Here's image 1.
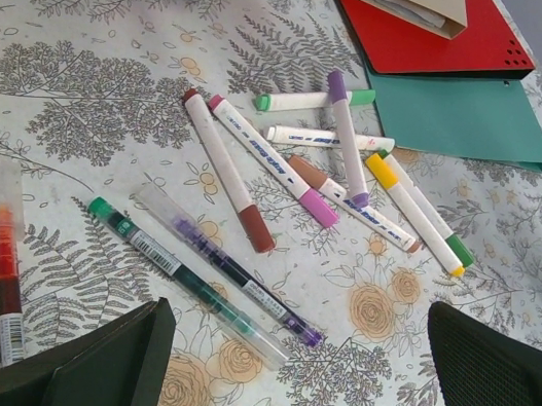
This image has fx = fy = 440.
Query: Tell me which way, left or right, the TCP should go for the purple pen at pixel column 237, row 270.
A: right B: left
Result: B
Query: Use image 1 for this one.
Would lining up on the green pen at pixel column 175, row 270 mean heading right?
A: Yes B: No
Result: B
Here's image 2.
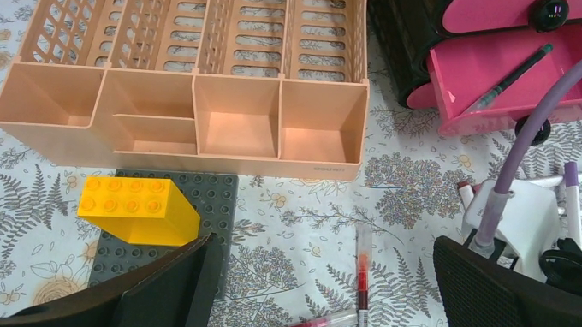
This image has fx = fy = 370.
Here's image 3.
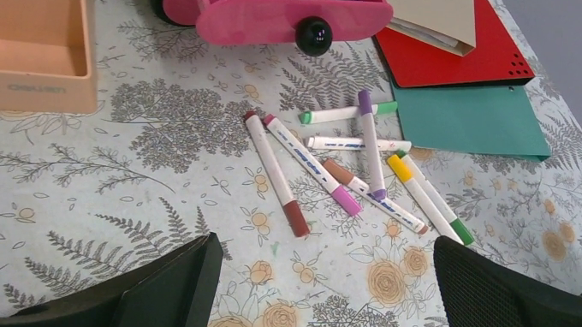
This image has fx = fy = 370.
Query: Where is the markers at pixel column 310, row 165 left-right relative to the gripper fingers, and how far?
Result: 1.7 cm to the left
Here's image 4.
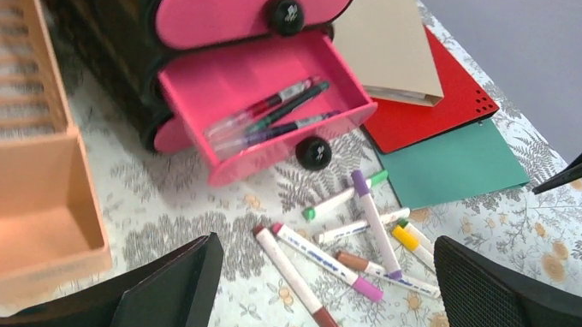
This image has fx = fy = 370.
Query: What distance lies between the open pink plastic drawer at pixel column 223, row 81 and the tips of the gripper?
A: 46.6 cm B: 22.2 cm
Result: B
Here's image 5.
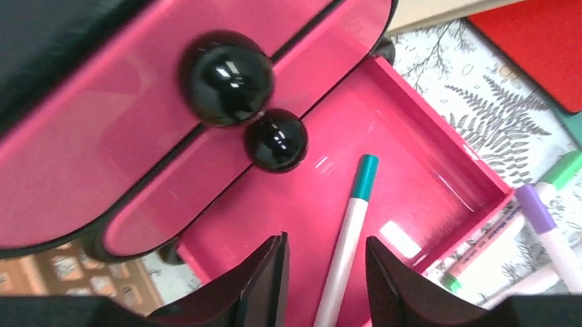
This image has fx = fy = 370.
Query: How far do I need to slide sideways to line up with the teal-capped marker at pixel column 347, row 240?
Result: 1.3 cm to the right
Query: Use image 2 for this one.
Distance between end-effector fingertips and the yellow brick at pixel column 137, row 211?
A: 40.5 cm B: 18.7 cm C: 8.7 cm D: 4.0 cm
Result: B
